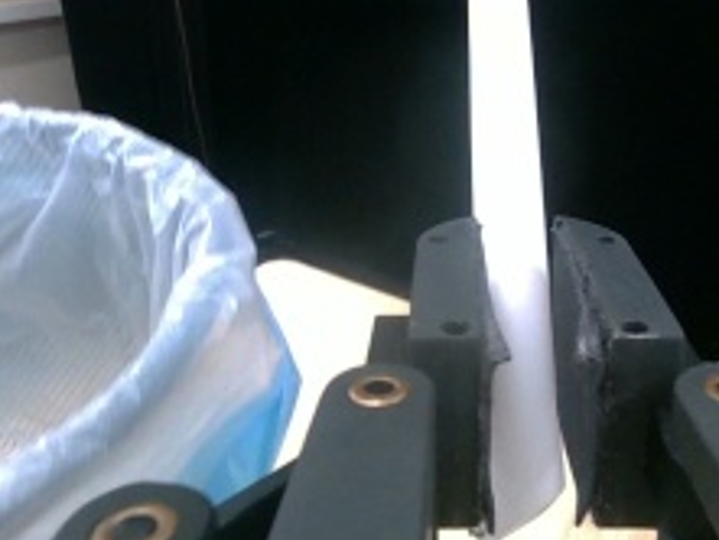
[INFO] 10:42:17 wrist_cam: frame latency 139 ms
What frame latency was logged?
The logged frame latency was 139 ms.
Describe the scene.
Dark gripper jaws are on either side of a tall, white, tube-like object standing on a light surface. To the left is an open bin lined with a translucent bluish plastic bag. The background is mostly black, with a bit of grey at the upper left.
Judging from the image, how far is the spot at pixel (x=30, y=268) from the tube located at (x=505, y=170)? A rough figure will do.
22 cm.
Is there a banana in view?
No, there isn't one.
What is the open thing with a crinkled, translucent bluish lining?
A bin with a plastic liner.
